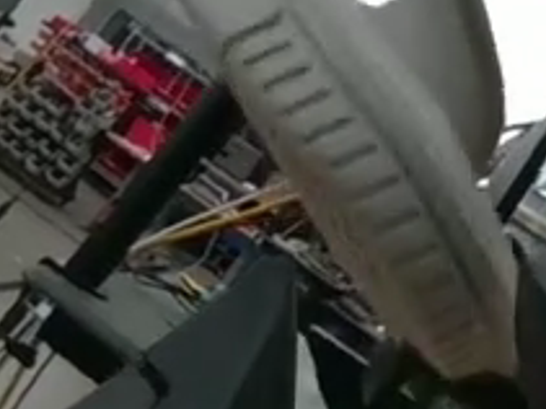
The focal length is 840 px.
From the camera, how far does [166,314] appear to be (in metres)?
1.108

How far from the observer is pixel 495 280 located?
0.131 metres

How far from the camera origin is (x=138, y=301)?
1.082 metres

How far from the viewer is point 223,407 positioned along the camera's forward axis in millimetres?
68

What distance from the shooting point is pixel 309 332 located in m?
1.163

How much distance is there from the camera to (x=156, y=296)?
45.67 inches

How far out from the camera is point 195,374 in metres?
0.074
